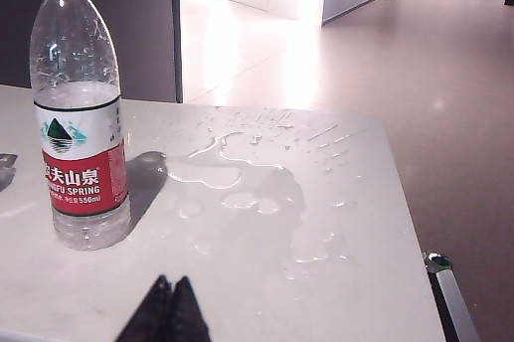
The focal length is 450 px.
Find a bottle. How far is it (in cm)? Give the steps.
Position in the image: (72, 53)
Endpoints: (35, 108), (119, 99)
Span in the image = √((119 - 35)² + (108 - 99)²) = 84 px
Physical span ≈ 6.0 cm
Depth = focal length × physical span / span in the image = 450 × 6.0 / 84 = 32.1 cm
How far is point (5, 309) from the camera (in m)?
0.322
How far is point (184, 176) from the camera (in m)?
0.499
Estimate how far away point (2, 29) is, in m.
1.653
